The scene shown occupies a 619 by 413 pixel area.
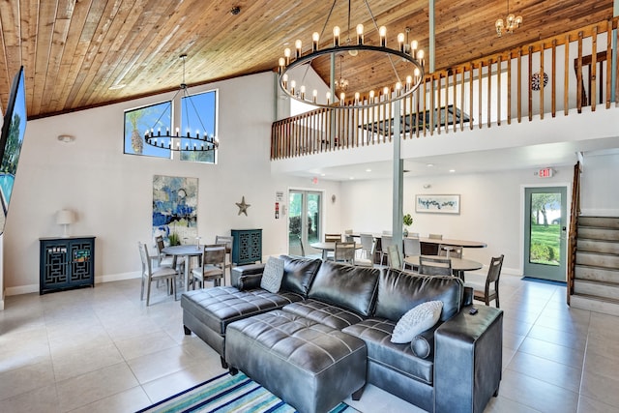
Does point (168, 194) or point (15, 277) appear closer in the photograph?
point (15, 277)

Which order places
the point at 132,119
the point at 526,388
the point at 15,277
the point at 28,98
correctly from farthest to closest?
the point at 132,119 > the point at 15,277 > the point at 28,98 > the point at 526,388

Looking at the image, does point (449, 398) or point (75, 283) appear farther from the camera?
point (75, 283)

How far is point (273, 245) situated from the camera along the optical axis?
8844 millimetres

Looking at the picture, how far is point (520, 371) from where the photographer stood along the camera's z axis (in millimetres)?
2943

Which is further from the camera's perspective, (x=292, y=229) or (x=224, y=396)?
(x=292, y=229)

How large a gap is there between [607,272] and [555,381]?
11.2ft

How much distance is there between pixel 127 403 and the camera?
2422 millimetres

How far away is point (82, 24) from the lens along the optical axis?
2.52 m

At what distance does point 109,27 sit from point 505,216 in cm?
779

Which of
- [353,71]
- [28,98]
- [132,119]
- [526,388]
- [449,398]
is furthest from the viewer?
[353,71]

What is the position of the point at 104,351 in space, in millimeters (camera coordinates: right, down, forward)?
(-2074, 1471, 3256)

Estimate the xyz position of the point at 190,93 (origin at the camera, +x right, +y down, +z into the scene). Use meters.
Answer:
(-2.61, -2.47, 7.02)

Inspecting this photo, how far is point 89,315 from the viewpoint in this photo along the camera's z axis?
426 cm

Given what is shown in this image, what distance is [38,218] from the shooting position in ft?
17.7

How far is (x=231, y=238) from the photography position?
6.07m

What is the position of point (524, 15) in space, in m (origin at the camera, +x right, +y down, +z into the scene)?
(4.08, -3.62, 6.09)

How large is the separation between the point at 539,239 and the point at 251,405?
702cm

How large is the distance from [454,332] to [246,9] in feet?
12.8

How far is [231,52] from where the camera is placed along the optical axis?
5238 millimetres

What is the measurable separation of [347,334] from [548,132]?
148 inches

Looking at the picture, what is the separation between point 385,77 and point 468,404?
8.40 m

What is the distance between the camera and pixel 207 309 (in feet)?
10.5
